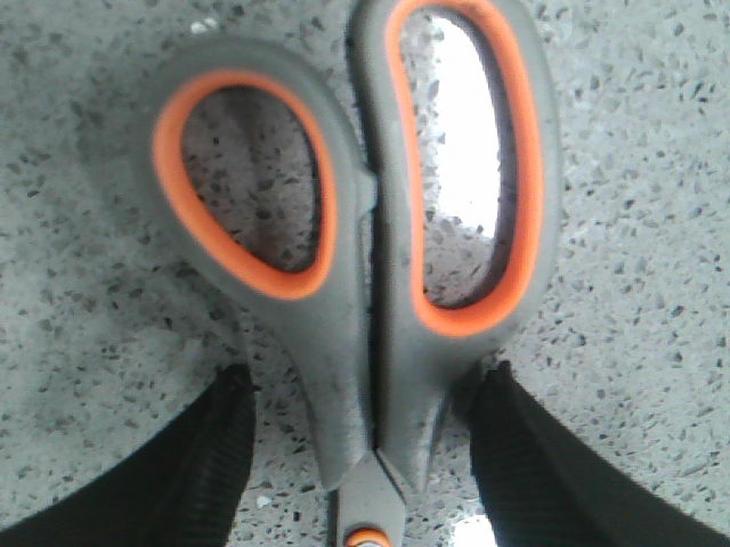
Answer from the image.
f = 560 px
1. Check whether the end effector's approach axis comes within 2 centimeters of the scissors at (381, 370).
Yes
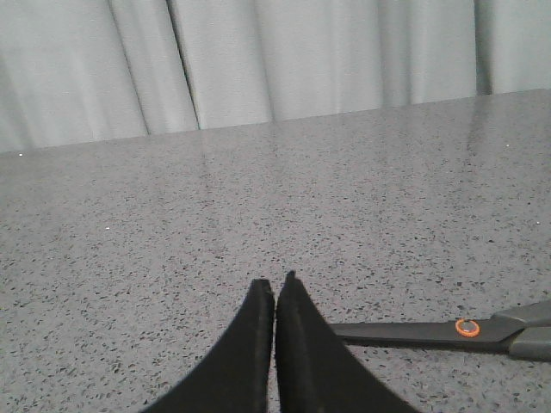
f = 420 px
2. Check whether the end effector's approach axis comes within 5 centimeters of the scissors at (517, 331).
No
